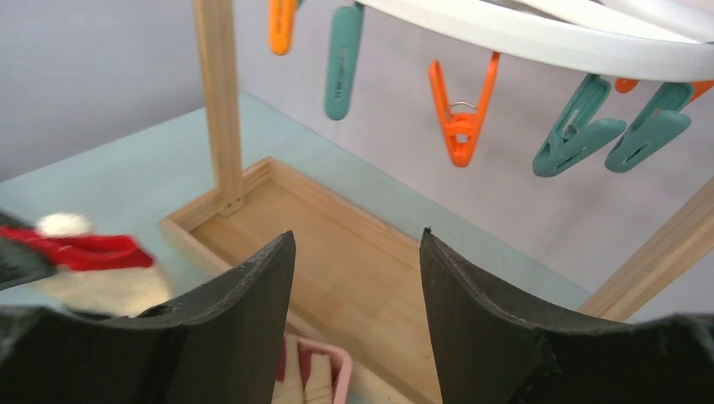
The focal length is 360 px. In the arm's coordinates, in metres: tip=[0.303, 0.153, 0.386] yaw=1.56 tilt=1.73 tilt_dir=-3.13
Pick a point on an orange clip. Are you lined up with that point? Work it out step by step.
Orange clip: at (462, 124)
Where the gripper would land if lowered vertically: below the picture
Gap right in the picture ≈ 0.051 m
Gap up in the picture ≈ 0.065 m
Picture right, in the arm's axes = (cos(yaw), sin(yaw)) = (cos(1.56), sin(1.56)) = (0.011, 1.000)
Picture up, in the arm's axes = (-sin(yaw), cos(yaw)) = (-1.000, 0.011)
Move = gap right × picture right + gap up × picture up = 0.051 × (0.011, 1.000) + 0.065 × (-1.000, 0.011) = (-0.064, 0.052) m
Goal = tip + move = (0.303, 0.153) + (-0.064, 0.052) = (0.239, 0.205) m
Distance to move = √((-0.064)² + 0.052²) = 0.082 m
Lined up (within 0.02 m)? 0.082 ≥ 0.02, so no
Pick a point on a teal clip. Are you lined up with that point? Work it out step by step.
Teal clip: at (578, 136)
Where the gripper would land if lowered vertically: below the picture
Gap right in the picture ≈ 0.114 m
Gap up in the picture ≈ 0.064 m
Picture right, in the arm's axes = (cos(yaw), sin(yaw)) = (cos(1.56), sin(1.56)) = (0.011, 1.000)
Picture up, in the arm's axes = (-sin(yaw), cos(yaw)) = (-1.000, 0.011)
Move = gap right × picture right + gap up × picture up = 0.114 × (0.011, 1.000) + 0.064 × (-1.000, 0.011) = (-0.063, 0.115) m
Goal = tip + move = (0.303, 0.153) + (-0.063, 0.115) = (0.240, 0.268) m
Distance to move = √((-0.063)² + 0.115²) = 0.131 m
Lined up (within 0.02 m)? 0.131 ≥ 0.02, so no
